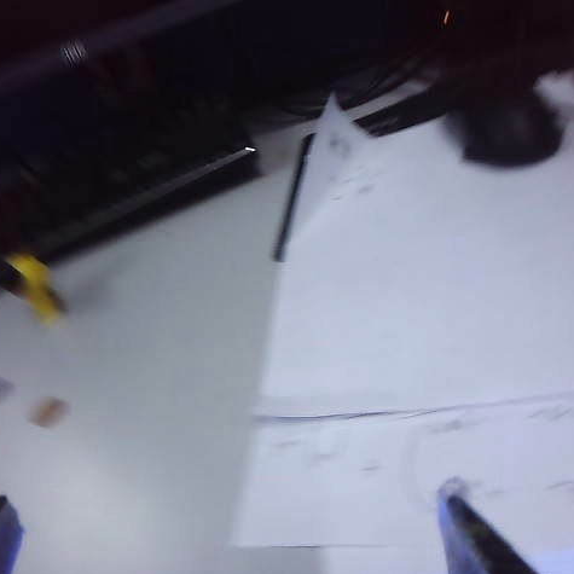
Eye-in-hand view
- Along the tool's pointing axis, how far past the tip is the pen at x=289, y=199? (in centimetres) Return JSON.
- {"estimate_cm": 35.5}
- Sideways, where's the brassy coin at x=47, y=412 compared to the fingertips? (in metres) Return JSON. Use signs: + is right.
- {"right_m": -0.137}
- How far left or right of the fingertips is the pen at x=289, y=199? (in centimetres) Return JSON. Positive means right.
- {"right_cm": 1.0}
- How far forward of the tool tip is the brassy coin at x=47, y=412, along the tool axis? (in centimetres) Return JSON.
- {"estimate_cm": 18.4}
